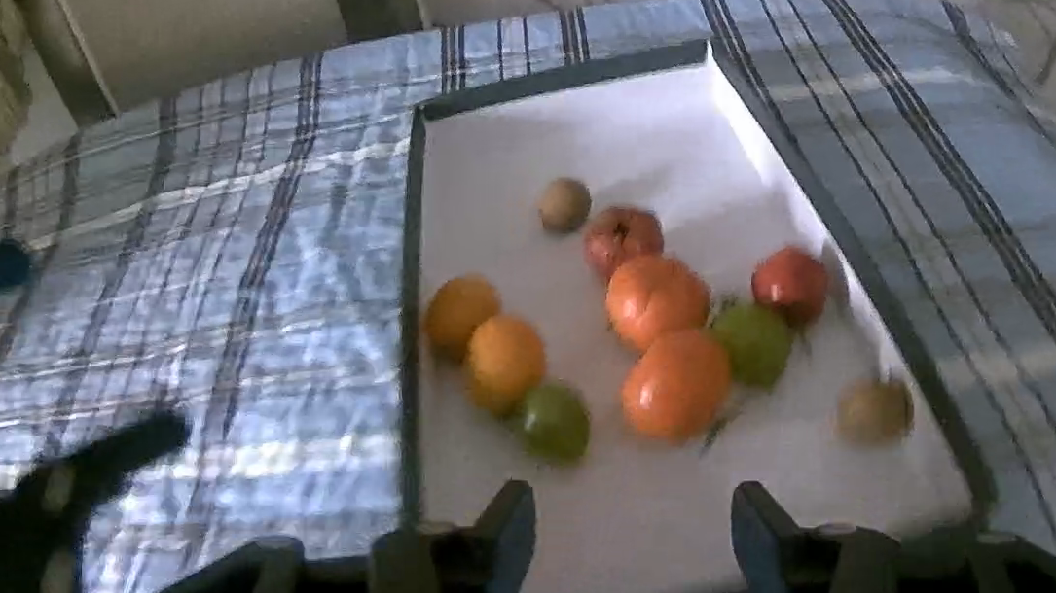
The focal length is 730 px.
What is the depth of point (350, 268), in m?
0.354
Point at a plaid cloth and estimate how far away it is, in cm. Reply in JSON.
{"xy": [218, 240], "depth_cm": 39.2}
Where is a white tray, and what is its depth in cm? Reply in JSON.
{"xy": [634, 525], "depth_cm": 24.2}
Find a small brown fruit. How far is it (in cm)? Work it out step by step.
Position in the image: (877, 406)
Endpoints: (872, 381), (876, 445)
Span in the image = sqrt((876 - 872)^2 + (445 - 381)^2) = 64 px
True span ≈ 2.3 cm
Distance from the camera = focal length * true span / span in the image = 730 * 2.3 / 64 = 26.2 cm
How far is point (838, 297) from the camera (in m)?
0.288
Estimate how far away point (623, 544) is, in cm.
23.7
